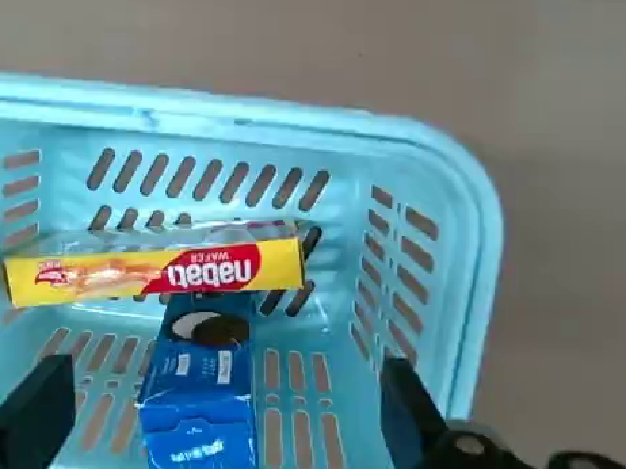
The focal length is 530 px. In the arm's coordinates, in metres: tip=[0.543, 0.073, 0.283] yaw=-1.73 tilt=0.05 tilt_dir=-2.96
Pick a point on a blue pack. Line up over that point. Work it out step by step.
Blue pack: pixel (203, 384)
Going straight down, the gripper lands at: (248, 197)
Offset right in the picture ≈ -0.022 m
Offset up in the picture ≈ -0.075 m
Picture right, in the arm's axes = (cos(yaw), sin(yaw)) = (cos(-1.73), sin(-1.73)) = (-0.159, -0.987)
Picture up, in the arm's axes = (-sin(yaw), cos(yaw)) = (0.987, -0.159)
Move = offset right × picture right + offset up × picture up = -0.022 × (-0.159, -0.987) + (-0.075) × (0.987, -0.159) = (-0.071, 0.034) m
New position = tip + move = (0.543, 0.073) + (-0.071, 0.034) = (0.472, 0.107) m
Distance to move = √((-0.071)² + 0.034²) = 0.079 m
Lined up already (within 0.02 m)? 0.079 ≥ 0.02, so no
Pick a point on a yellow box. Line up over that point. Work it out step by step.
Yellow box: pixel (153, 271)
Going straight down, the gripper lands at: (248, 197)
Offset right in the picture ≈ -0.061 m
Offset up in the picture ≈ -0.032 m
Picture right, in the arm's axes = (cos(yaw), sin(yaw)) = (cos(-1.73), sin(-1.73)) = (-0.159, -0.987)
Picture up, in the arm's axes = (-sin(yaw), cos(yaw)) = (0.987, -0.159)
Move = offset right × picture right + offset up × picture up = -0.061 × (-0.159, -0.987) + (-0.032) × (0.987, -0.159) = (-0.022, 0.065) m
New position = tip + move = (0.543, 0.073) + (-0.022, 0.065) = (0.521, 0.138) m
Distance to move = √((-0.022)² + 0.065²) = 0.069 m
Lined up already (within 0.02 m)? 0.069 ≥ 0.02, so no
